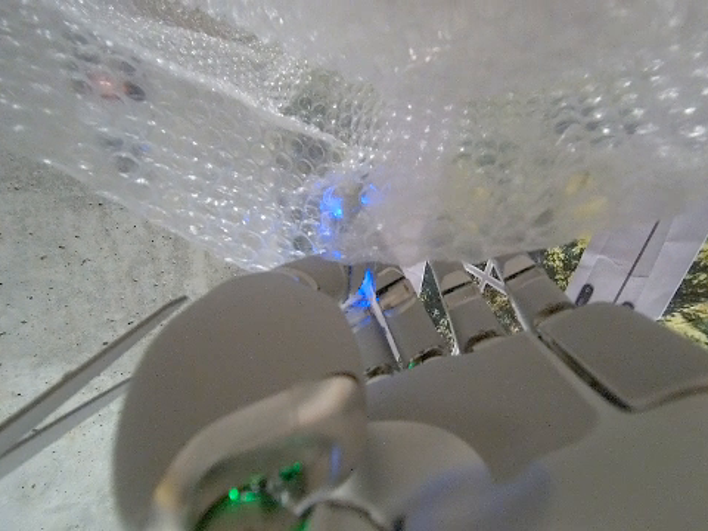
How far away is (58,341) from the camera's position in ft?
2.338

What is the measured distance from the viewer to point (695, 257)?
12.75 inches

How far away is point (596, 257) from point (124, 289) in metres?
0.884

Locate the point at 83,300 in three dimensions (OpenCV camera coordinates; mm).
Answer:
(-532, 65, 717)

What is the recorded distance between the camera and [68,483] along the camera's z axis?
82.0 cm

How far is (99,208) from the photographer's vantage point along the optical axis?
687 millimetres

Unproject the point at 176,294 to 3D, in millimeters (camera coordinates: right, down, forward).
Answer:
(-423, 65, 846)

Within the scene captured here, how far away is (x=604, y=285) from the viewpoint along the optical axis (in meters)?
0.388

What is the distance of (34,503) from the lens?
0.784 meters

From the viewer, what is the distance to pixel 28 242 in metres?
0.635

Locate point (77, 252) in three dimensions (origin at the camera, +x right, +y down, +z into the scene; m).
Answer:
(-0.517, -0.021, 0.686)

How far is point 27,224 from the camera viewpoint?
2.052 ft

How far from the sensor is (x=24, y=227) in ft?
2.048

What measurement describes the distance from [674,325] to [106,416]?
1.095 metres
